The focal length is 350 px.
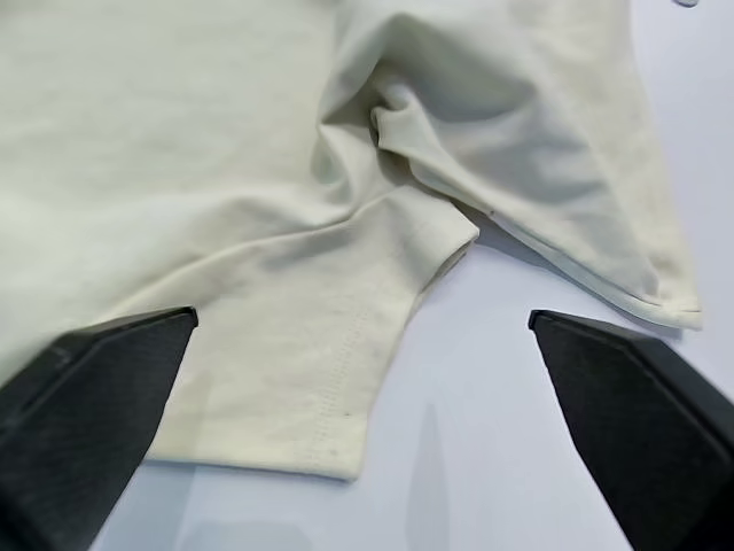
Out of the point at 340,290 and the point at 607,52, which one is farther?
the point at 607,52

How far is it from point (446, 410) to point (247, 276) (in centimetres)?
10.2

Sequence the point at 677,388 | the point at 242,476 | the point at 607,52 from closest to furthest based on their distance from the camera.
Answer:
the point at 677,388, the point at 242,476, the point at 607,52

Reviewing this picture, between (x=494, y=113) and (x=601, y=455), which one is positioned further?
(x=494, y=113)

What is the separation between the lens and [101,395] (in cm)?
6.5

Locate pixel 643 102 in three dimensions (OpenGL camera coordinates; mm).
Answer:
(174, 120, -216)

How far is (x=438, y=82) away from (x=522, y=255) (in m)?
0.091

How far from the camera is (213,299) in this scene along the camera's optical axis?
134 mm

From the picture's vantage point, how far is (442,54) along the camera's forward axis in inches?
6.01

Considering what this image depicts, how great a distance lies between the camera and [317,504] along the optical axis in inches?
5.15

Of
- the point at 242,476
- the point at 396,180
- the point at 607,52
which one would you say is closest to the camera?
the point at 242,476

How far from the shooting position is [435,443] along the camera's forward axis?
0.148 meters

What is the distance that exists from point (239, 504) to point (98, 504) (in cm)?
7.0

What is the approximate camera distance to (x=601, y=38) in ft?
0.696

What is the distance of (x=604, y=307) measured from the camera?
0.186m

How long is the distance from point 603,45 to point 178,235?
26.5cm

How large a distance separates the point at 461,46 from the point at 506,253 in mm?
93

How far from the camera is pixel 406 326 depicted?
6.04 inches

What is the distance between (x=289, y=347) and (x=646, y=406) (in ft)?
0.367

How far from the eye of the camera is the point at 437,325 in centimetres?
15.8

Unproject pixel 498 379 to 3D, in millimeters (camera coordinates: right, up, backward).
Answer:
(61, -39, -162)

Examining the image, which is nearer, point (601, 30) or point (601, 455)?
point (601, 455)

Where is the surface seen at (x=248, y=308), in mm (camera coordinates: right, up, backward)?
(-47, -5, -138)
